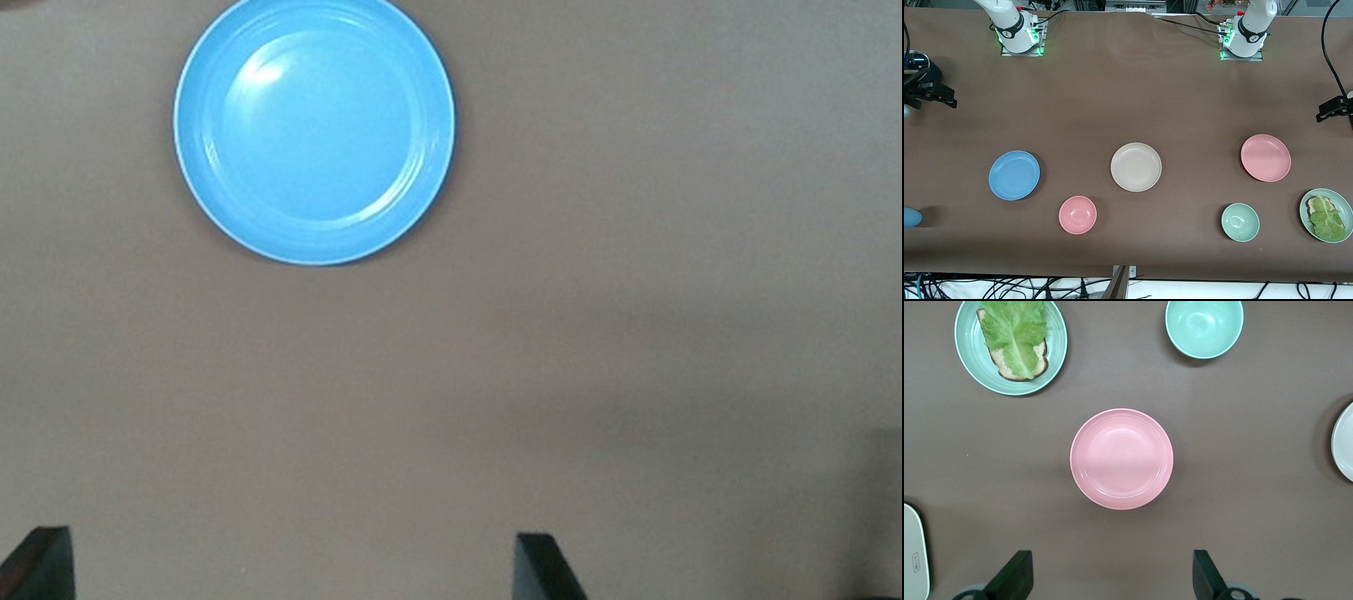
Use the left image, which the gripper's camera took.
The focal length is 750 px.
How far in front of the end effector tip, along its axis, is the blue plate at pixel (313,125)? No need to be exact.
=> ~40 cm
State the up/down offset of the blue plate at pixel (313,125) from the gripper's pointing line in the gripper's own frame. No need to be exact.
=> 13 cm up
